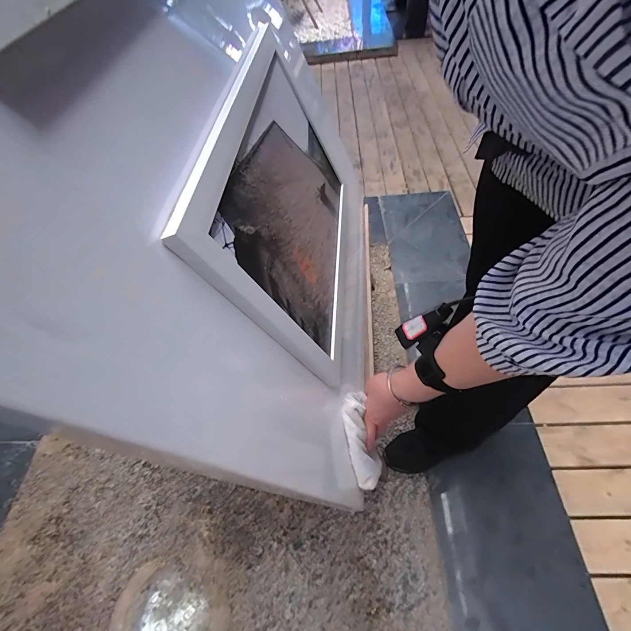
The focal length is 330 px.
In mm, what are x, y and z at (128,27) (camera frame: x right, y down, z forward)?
(-152, -233, 270)

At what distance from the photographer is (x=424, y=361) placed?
39.1 centimetres

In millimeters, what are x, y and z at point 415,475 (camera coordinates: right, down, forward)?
(249, 398, 826)

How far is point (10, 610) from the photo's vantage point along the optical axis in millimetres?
766

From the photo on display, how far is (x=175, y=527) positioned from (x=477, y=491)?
2.386ft

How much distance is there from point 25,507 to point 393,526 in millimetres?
956

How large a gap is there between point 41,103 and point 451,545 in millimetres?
958

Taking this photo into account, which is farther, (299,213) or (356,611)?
(356,611)

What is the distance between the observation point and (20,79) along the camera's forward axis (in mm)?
184

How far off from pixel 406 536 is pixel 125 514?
68.7cm

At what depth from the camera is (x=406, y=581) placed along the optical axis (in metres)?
0.718

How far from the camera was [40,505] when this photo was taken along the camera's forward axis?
88.1 cm

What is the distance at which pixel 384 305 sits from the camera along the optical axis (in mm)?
1135

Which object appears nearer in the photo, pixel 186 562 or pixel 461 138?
pixel 186 562

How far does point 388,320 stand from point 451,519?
566 mm

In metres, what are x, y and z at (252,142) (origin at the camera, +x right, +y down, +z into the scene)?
(-0.076, -0.208, 0.401)

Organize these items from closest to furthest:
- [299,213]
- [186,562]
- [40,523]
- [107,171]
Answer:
[107,171] < [299,213] < [186,562] < [40,523]

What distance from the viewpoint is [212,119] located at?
0.381m

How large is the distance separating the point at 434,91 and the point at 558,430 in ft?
6.383

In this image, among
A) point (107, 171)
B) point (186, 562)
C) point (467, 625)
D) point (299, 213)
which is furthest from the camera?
point (186, 562)

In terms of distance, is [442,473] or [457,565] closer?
[457,565]

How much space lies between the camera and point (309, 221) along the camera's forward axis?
51.8 cm

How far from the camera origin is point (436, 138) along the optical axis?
5.841 feet
